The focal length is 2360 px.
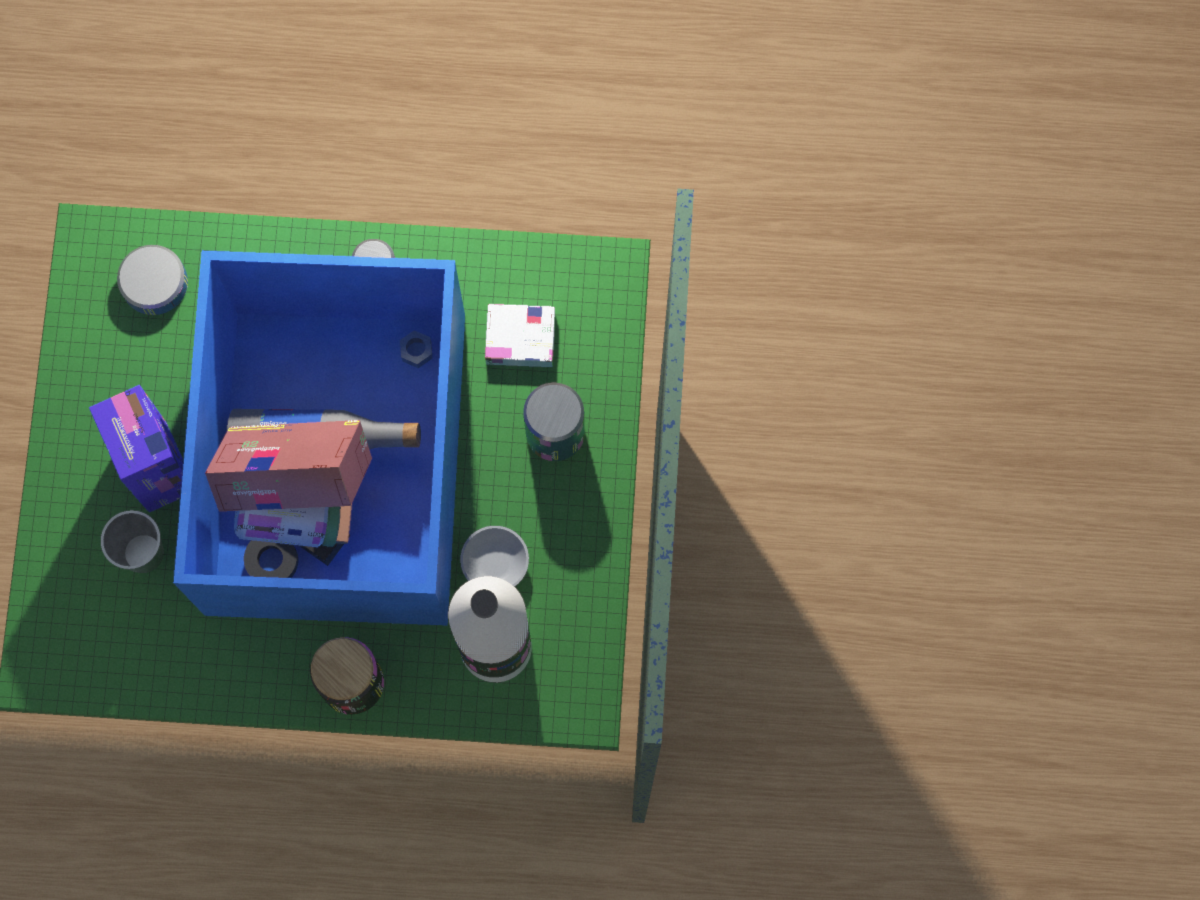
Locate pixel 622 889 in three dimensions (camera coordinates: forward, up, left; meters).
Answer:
(3.739, -0.696, -0.036)

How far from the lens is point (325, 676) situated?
276.9 centimetres

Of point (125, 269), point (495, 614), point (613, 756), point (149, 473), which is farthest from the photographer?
point (613, 756)

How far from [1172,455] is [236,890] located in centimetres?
168.0

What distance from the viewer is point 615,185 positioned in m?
4.02

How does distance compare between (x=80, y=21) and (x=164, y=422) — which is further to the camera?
(x=80, y=21)

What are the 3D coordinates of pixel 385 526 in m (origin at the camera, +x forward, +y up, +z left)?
(2.938, -0.095, 0.267)

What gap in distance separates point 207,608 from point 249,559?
8.6 centimetres

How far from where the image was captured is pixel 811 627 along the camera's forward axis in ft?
12.60

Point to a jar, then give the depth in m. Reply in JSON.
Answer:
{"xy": [347, 675], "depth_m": 2.769}

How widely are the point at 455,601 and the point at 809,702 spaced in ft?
4.16

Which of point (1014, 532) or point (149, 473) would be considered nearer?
point (149, 473)

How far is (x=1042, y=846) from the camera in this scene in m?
3.75

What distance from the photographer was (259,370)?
298.6 centimetres

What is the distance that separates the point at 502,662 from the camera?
2.75 metres

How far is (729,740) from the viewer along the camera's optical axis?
12.451ft

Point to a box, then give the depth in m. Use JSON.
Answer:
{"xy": [520, 335], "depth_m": 2.971}

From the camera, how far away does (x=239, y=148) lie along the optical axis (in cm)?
403.6

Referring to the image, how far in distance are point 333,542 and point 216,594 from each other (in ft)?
0.52
